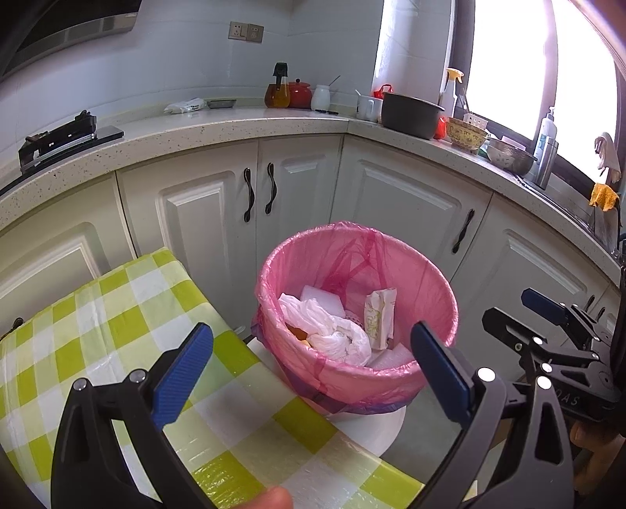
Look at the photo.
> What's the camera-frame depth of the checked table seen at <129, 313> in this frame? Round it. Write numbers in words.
twenty-six centimetres
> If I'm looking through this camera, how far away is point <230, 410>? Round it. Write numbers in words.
twenty centimetres
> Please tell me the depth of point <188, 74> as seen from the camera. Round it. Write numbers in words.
sixty-four centimetres
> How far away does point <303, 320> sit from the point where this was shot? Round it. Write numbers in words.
twenty-eight centimetres
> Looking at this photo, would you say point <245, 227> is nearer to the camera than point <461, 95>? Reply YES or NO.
YES
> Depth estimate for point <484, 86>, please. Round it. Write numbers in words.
seventy-three centimetres
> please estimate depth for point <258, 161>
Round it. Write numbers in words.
forty-nine centimetres
